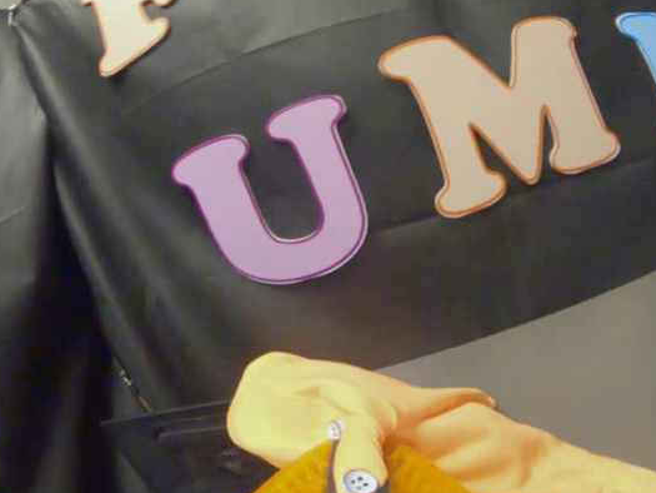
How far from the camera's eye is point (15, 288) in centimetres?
49.4

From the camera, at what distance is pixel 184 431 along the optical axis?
436 millimetres

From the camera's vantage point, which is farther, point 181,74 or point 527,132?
point 181,74

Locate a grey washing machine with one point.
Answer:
(651, 369)

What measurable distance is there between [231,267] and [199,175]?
182 millimetres

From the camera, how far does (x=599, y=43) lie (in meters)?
0.487

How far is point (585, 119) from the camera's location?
519mm

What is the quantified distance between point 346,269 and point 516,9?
57.0 cm

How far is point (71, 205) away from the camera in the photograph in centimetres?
62.2

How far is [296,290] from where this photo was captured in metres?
0.663

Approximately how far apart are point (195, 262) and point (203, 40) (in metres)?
0.436

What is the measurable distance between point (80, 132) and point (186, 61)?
25.6cm

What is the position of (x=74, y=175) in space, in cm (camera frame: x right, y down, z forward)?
(-46.7, -15.5, 63.9)

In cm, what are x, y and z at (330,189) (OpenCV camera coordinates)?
(0.3, -9.8, 60.7)

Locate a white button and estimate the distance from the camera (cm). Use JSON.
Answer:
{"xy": [359, 481], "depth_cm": 9.8}

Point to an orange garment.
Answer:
(475, 458)

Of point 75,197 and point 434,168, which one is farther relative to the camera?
point 75,197

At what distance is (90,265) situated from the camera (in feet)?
2.028

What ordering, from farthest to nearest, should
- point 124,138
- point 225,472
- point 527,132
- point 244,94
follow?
point 124,138, point 244,94, point 527,132, point 225,472

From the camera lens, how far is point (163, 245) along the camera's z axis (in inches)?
26.99
